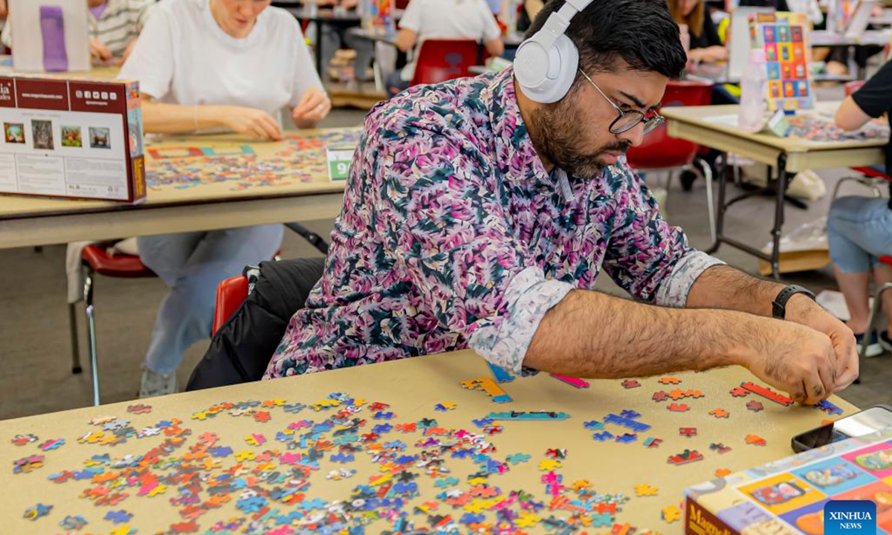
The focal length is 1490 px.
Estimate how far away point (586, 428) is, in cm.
201.9
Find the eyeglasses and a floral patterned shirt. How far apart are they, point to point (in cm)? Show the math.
Eyeglasses: pixel (628, 116), depth: about 215.2 cm
Floral patterned shirt: pixel (472, 236), depth: about 203.9 cm
Gap across the image: about 28.7 cm
Depth gap = 215.2 - 203.9 = 11.3 cm
Total distance = sqrt(gap across the image^2 + depth gap^2) = sqrt(28.7^2 + 11.3^2) = 30.8 cm
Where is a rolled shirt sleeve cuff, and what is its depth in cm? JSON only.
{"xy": [518, 318], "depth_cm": 200.0}
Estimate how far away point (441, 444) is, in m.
1.964
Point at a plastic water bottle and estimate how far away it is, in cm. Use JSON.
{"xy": [753, 93], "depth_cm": 414.8}
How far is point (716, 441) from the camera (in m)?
1.995
